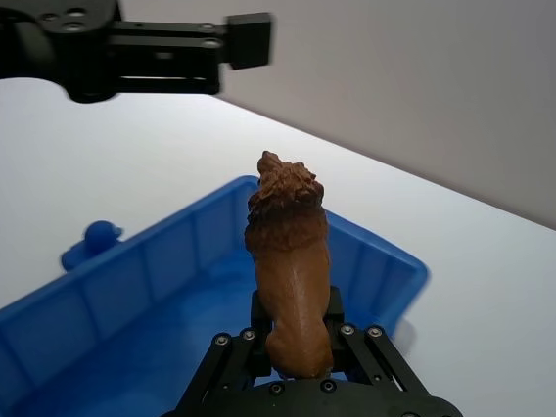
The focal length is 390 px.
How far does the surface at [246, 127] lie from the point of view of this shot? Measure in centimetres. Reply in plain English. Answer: The surface at [246, 127] lies at roughly 57.0 cm from the camera.
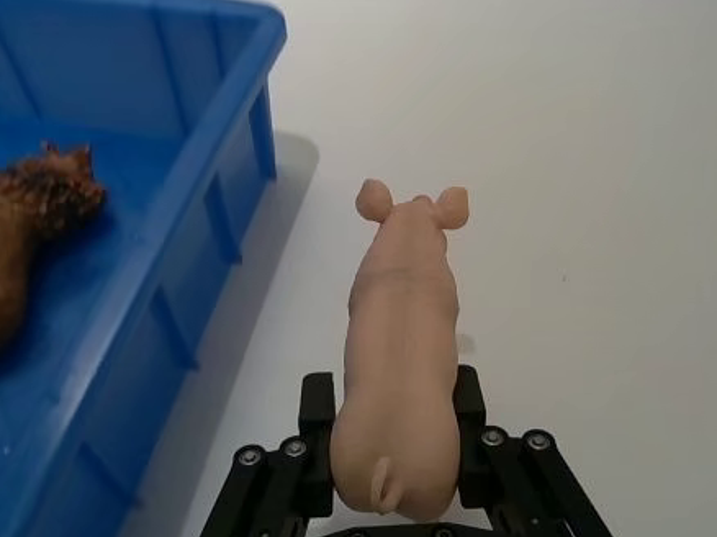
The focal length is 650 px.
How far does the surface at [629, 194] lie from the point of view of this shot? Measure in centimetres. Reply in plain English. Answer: The surface at [629, 194] lies at roughly 28.7 cm from the camera.
